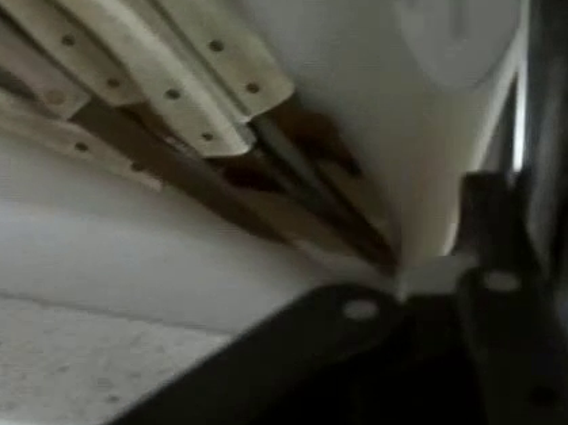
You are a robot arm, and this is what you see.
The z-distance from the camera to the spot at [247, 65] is 14 inches.
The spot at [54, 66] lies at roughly 15 inches from the camera.
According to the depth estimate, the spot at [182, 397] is 4 inches from the camera.
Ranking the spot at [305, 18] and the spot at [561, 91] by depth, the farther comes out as the spot at [305, 18].
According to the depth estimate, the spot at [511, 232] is 6 inches from the camera.
